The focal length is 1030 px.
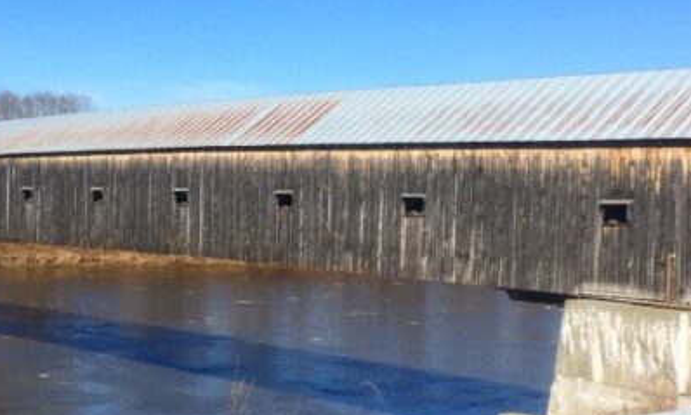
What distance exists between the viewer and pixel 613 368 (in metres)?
12.0

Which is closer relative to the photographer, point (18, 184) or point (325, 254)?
point (325, 254)

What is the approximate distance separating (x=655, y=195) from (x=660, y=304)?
122 centimetres

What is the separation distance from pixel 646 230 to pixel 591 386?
6.17 feet

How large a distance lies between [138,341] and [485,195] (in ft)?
47.5

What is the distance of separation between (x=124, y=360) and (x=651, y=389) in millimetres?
14187

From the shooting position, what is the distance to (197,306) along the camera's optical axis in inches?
1325

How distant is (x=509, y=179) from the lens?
13.3 m

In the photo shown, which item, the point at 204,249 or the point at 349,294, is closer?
the point at 204,249

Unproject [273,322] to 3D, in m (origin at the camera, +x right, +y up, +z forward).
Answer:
(-2.11, -3.34, 29.99)

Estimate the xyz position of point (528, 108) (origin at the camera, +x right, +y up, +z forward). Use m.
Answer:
(2.39, 1.31, 13.85)

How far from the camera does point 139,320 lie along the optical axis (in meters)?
29.6

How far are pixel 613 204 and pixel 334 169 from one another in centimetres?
427

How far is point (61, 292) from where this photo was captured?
36412 mm

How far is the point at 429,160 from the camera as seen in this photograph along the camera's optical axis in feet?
46.2

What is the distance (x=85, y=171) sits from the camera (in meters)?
19.0

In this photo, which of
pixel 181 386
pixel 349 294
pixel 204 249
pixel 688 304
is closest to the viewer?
pixel 688 304

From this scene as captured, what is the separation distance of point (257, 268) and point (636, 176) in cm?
3699

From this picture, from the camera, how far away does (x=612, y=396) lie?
1181cm

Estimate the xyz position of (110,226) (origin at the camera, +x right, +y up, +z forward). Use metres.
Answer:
(-4.27, -0.35, 18.35)

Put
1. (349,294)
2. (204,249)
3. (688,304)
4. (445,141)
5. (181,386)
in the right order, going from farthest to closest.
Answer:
1. (349,294)
2. (181,386)
3. (204,249)
4. (445,141)
5. (688,304)

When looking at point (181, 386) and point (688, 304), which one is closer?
point (688, 304)

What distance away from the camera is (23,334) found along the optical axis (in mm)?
26427
